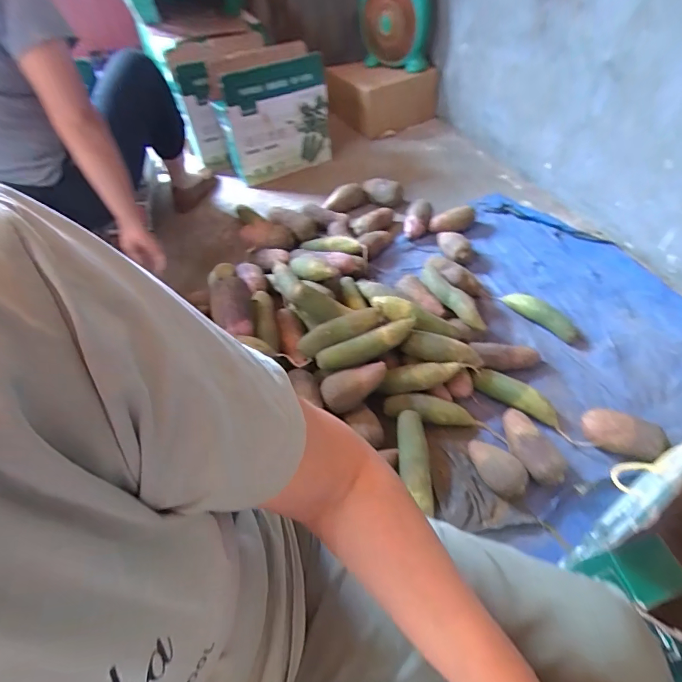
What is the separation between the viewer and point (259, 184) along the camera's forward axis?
4.581ft

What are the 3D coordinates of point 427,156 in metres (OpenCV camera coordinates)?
(0.333, -0.697, 1.526)

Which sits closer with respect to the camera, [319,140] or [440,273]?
[440,273]

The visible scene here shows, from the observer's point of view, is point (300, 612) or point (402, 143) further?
point (402, 143)

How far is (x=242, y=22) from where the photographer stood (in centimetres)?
117.0

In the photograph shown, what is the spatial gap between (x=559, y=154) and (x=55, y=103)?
127.0cm

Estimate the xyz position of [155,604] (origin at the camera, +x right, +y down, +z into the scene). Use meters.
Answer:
(-0.085, 0.122, 0.196)

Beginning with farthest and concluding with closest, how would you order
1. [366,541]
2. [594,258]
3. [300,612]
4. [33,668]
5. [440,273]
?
[594,258] > [440,273] > [300,612] > [366,541] > [33,668]

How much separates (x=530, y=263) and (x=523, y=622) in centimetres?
102.2

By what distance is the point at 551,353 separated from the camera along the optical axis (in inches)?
37.50

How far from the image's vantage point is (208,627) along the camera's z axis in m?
0.23

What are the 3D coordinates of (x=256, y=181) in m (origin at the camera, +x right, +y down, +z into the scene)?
(-0.272, -0.533, 1.387)

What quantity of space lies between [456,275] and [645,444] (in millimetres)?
530

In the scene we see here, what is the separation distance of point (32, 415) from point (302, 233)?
112.3cm

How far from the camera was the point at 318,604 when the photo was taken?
14.84 inches

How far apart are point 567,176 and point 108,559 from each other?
57.12 inches

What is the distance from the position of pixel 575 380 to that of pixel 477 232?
1.796 ft

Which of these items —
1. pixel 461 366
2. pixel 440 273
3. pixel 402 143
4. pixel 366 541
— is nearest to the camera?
pixel 366 541

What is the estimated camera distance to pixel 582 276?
3.470 ft

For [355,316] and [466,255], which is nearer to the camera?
[355,316]

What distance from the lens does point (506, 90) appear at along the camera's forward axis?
1285mm

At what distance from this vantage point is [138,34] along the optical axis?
3.939ft

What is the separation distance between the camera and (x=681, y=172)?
940 millimetres
